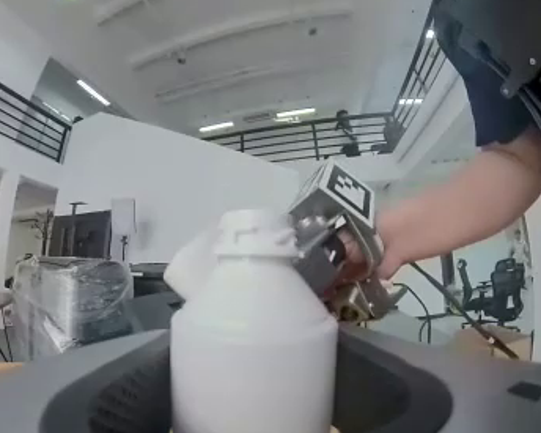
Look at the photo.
(1) Report the point-to-point distance between point [109, 233] and point [414, 95].
1. 6.10 m 2. 4.15 m
Solution: 1.
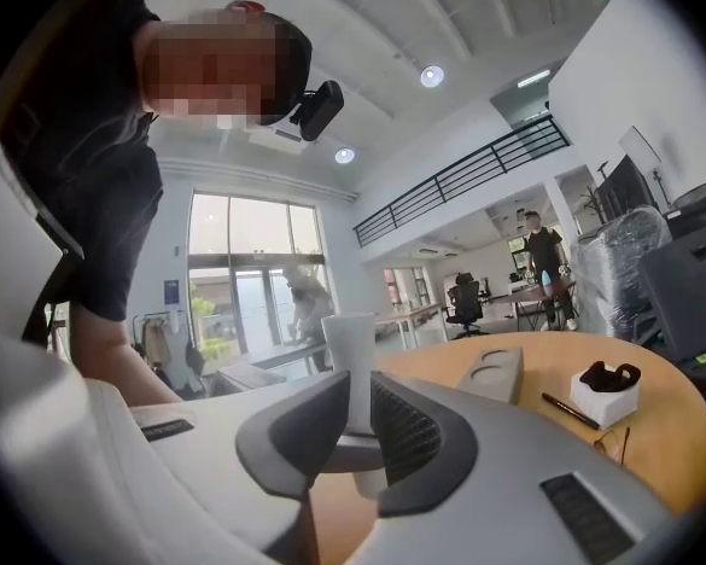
(2) Report the point-to-point distance between point [389, 307] and point [269, 144].
1. 4.30 m 2. 1.55 m 3. 7.16 m 4. 2.58 m
Solution: 3.
